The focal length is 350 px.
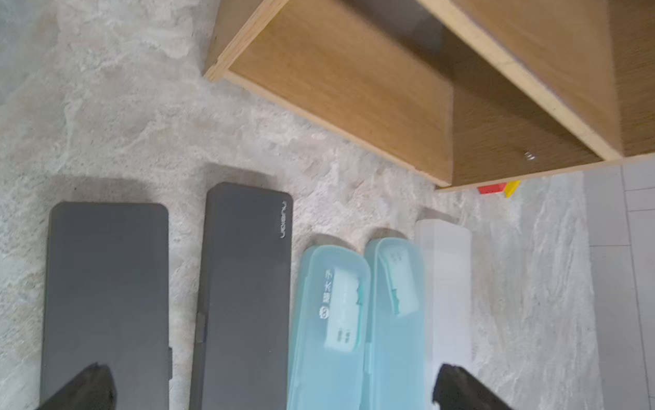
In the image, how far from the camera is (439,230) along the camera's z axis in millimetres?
448

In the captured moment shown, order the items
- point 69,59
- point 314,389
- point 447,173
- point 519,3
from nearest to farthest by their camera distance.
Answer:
point 69,59, point 519,3, point 314,389, point 447,173

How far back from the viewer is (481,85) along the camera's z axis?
426 mm

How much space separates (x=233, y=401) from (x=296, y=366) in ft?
0.200

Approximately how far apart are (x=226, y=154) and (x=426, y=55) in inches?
11.17

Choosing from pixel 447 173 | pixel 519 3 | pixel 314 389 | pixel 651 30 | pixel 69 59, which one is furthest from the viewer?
pixel 447 173

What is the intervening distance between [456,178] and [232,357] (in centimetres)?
31.0

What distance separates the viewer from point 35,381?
18.8 cm

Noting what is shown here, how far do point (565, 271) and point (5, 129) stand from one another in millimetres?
771

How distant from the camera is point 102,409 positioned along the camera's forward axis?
0.269 ft

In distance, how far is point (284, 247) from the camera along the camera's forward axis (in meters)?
0.277

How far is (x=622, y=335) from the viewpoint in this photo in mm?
705

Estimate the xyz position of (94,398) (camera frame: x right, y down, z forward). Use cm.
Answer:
(-5.5, 4.3, 7.8)

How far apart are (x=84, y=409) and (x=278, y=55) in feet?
0.896

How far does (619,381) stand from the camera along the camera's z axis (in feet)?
2.294

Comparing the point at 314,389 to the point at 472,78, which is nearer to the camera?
the point at 314,389

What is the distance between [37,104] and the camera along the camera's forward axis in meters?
0.194

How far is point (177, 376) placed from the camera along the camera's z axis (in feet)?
0.790

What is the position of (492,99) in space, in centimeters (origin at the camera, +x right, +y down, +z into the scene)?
(17.9, -11.1, 41.2)

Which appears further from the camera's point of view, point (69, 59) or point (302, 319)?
point (302, 319)

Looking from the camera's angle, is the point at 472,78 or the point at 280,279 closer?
the point at 280,279

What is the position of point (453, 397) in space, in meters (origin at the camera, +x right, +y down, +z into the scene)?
(0.030, 0.044, 0.094)

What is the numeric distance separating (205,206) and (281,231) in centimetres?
6.2
